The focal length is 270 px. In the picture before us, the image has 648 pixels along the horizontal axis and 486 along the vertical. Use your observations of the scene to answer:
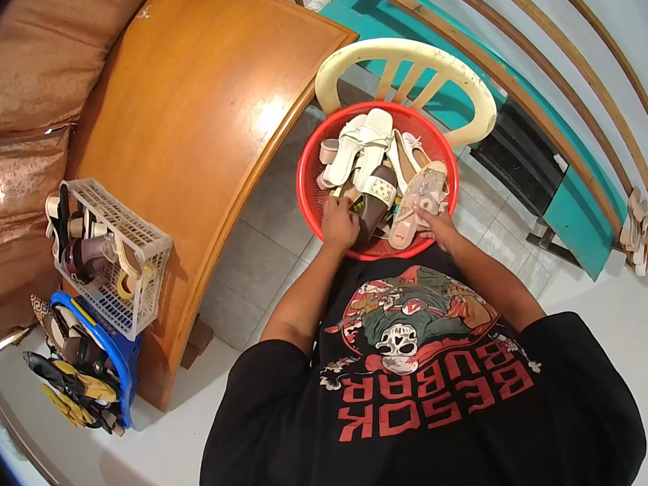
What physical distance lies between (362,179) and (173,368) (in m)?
0.921

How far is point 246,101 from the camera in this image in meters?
0.572

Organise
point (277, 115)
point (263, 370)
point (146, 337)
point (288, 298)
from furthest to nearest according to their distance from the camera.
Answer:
point (146, 337)
point (277, 115)
point (288, 298)
point (263, 370)

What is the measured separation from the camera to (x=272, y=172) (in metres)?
1.327

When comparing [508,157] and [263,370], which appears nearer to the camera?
[263,370]

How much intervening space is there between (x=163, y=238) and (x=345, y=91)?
107.2 cm

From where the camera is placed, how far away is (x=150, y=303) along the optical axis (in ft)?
2.318

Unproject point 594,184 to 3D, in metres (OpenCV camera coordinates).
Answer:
(0.773, -0.167, 0.482)

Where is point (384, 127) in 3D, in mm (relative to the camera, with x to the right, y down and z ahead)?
(157, -312, 677)

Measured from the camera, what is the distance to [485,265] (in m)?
0.427

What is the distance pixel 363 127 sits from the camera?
688 millimetres

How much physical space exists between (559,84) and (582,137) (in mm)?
318

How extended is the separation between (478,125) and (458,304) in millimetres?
477

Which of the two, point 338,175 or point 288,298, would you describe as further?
point 338,175

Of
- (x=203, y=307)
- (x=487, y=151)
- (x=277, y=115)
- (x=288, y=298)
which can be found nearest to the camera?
(x=288, y=298)

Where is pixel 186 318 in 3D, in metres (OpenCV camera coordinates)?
(-0.430, 0.231, 0.743)

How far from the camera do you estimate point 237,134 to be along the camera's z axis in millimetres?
591

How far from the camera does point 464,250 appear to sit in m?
0.508

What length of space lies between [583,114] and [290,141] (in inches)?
48.91

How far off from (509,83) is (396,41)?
296 millimetres

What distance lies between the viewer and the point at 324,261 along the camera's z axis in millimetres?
564

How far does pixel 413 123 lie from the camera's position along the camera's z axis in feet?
2.529

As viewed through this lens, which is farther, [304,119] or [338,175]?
[304,119]
